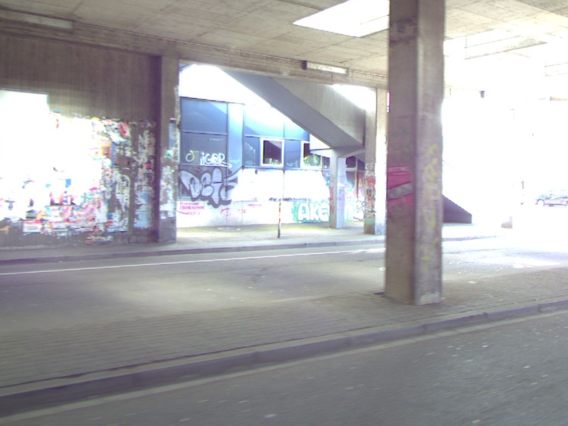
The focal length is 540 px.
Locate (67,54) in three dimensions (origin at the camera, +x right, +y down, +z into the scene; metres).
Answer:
(-4.92, -3.45, 11.96)

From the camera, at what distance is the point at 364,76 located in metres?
16.8

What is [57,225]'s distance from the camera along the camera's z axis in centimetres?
1207

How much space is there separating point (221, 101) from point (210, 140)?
4.46ft

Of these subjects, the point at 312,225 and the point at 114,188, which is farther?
the point at 312,225

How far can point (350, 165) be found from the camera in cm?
2138

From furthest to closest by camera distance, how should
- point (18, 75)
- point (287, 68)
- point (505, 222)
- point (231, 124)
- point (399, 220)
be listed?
point (505, 222)
point (231, 124)
point (287, 68)
point (18, 75)
point (399, 220)

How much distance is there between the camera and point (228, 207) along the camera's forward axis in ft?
60.6

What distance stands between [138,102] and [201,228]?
5.20 m

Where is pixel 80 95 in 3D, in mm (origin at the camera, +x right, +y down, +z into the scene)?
(-4678, -2582, 12183)

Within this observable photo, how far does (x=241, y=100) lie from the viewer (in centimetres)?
1840

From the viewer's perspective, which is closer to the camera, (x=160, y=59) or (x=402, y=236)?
(x=402, y=236)

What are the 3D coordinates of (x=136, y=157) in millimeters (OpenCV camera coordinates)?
(-3576, -1294, 13005)

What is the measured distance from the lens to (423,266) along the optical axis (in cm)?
656

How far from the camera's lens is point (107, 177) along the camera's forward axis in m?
12.7

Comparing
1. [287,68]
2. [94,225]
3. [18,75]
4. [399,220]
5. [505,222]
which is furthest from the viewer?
[505,222]

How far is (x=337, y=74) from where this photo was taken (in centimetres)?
1613

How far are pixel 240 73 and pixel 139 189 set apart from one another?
5.11m

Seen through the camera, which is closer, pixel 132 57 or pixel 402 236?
pixel 402 236

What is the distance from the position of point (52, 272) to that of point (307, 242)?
7.09 m

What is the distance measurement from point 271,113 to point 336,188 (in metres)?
3.45

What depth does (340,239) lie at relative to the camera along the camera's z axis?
1513 centimetres

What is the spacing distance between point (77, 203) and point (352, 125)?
29.3 ft
